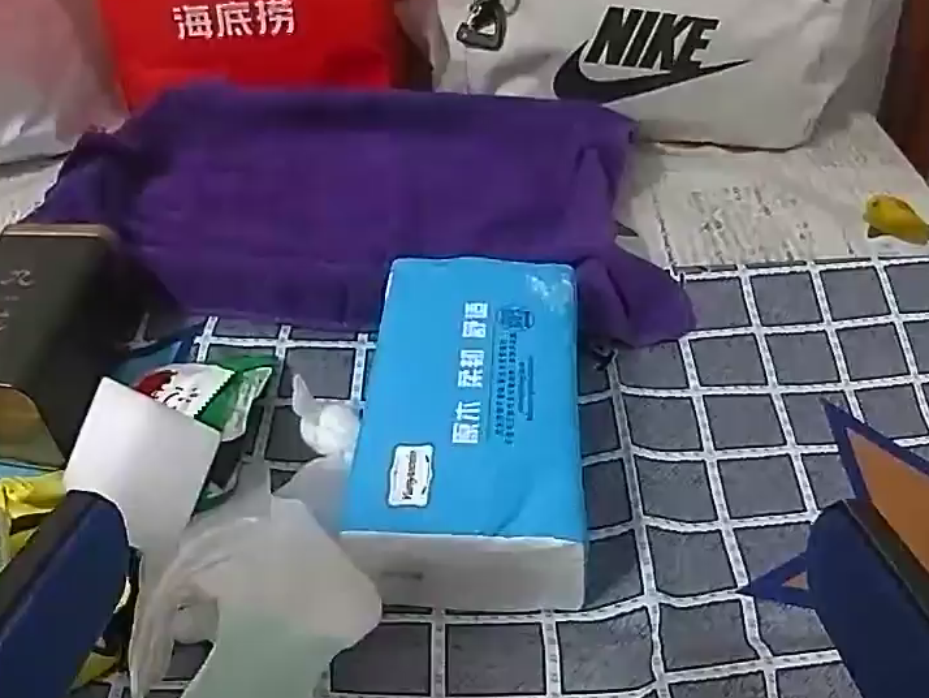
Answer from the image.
If a reach ended at the blue tissue pack instead of the grey Nike pouch, which way must the arm go to fix it, left or right?
right
Suppose the blue tissue pack and the grey Nike pouch swapped positions. From the camera's view, which side of the grey Nike pouch would the blue tissue pack sit on, left or right?
right
Were both items moved onto the same ray from the camera without changing their distances, which would be the occluder, the blue tissue pack or the grey Nike pouch?
the blue tissue pack
Which half of the photo should I crop off to keep the part of the purple cloth at (267, 203), right or left?
right
Scanning the photo from top to bottom, do you reach the grey Nike pouch before the blue tissue pack?
yes
If the image were displayed upside down on a monitor, which of the grey Nike pouch or the blue tissue pack would a viewer see further up the screen?
the blue tissue pack
